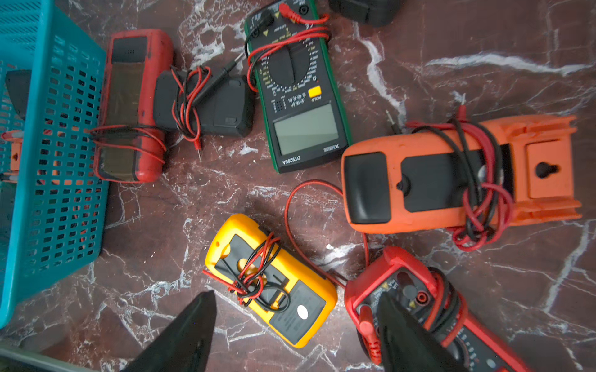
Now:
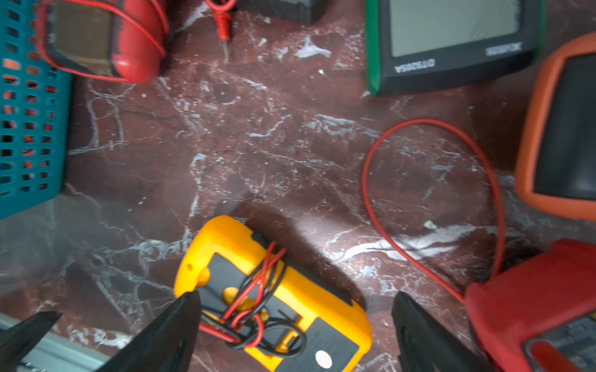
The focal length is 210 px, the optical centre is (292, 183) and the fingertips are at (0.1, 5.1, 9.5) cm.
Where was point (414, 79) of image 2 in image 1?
[293, 166]
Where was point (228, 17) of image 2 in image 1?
[199, 139]
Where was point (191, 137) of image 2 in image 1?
[183, 208]
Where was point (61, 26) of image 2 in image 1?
[107, 159]
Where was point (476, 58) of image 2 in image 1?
[319, 153]
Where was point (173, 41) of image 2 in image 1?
[169, 152]
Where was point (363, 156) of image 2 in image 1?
[284, 208]
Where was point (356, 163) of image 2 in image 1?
[281, 213]
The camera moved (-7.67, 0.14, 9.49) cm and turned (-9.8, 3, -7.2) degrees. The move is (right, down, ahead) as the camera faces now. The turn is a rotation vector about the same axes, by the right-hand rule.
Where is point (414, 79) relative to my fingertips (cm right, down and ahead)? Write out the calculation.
In image 1: (293, 166)
Lens distortion: small
Corrected for the turn = (293, 166) rotated by (9.8, -3, 7.2) degrees = (286, 129)
Disparity in x = 286 − 414 = -128 px
Pixels from centre = 286 − 292 = -6 px
Depth = (focal length × move right − pixels from centre × move ahead) / disparity = (210 × (-7.67) − (-6) × 9.49) / (-128) = (-1610.7 − (-56.94)) / (-128) = -1553.76 / (-128) = 12.1 cm
Right of the camera ≈ 7.0 cm
Down from the camera ≈ -5.6 cm
Offset = (right, down, depth) − fingertips = (7.0, -5.6, 12.1) − (0.1, 5.1, 9.5) = (6.9, -10.7, 2.6) cm
Is that point where the fingertips would close? no
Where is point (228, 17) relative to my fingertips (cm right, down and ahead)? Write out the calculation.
In image 1: (199, 139)
Lens distortion: small, but non-square pixels can throw off triangulation
Depth by eye ≈ 16.0 cm
Right of the camera ≈ -4.9 cm
Down from the camera ≈ -11.8 cm
Offset = (right, down, depth) − fingertips = (-4.9, -11.8, 16.0) − (0.1, 5.1, 9.5) = (-5.0, -16.9, 6.5) cm
Is that point where the fingertips would close? no
